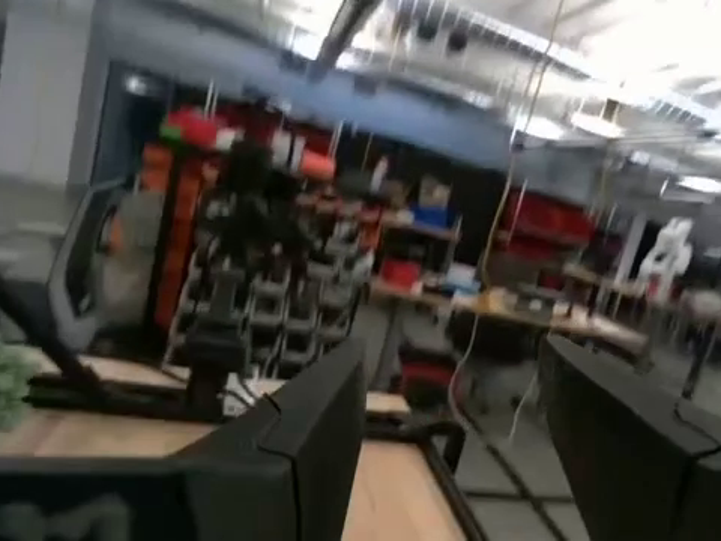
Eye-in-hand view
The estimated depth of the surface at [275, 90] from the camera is 4.8m.
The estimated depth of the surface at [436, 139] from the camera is 5.0m.
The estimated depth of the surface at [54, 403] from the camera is 0.7m.
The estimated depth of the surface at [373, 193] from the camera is 2.4m.
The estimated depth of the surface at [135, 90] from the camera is 4.7m.
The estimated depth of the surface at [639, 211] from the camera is 5.0m.
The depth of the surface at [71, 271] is 2.0m.
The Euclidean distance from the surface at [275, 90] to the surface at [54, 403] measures 4.6m.
